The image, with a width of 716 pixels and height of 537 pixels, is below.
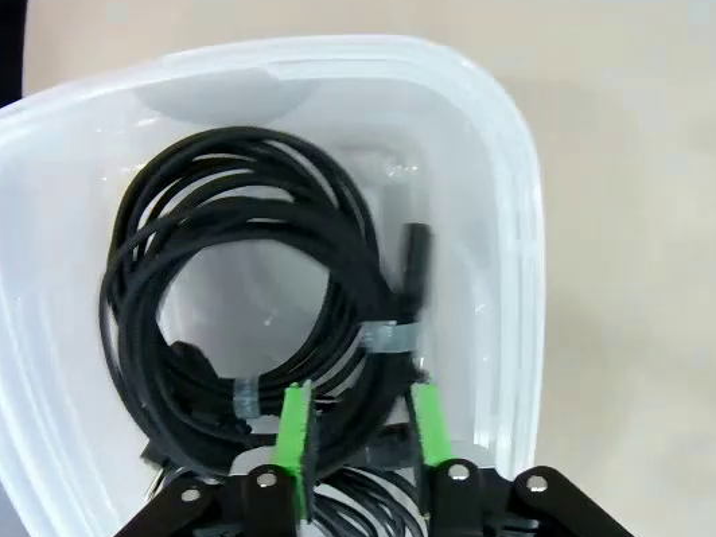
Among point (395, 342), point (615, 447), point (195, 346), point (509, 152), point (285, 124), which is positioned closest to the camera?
point (509, 152)

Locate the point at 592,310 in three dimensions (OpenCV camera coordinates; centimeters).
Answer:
(12.2, 2.1, 23.3)

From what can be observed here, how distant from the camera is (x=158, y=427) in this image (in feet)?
0.594

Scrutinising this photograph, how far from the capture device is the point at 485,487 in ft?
0.328

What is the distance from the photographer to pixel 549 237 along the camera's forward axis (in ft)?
0.739

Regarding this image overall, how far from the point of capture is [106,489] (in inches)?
8.63

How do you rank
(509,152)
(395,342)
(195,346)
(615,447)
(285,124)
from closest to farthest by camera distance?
(509,152), (395,342), (285,124), (195,346), (615,447)

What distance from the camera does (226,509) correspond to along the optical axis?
3.75 inches

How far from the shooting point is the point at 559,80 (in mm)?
203

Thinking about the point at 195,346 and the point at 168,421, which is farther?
the point at 195,346

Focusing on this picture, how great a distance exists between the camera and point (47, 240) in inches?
7.41

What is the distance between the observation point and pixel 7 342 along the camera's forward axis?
0.549 feet

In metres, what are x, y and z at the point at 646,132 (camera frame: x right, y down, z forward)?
(0.141, -0.068, 0.204)

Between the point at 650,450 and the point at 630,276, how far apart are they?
121mm

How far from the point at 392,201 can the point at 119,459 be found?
19.9 cm

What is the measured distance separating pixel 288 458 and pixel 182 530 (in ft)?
0.113

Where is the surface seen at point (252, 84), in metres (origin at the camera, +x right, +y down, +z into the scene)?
(-0.026, -0.046, 0.115)

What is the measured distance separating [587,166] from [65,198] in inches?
9.60

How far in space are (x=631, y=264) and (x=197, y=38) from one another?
24.6 centimetres

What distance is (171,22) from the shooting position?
0.701ft

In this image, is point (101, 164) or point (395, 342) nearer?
point (395, 342)

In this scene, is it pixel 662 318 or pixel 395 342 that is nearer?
pixel 395 342

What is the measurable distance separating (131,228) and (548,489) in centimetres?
17.6
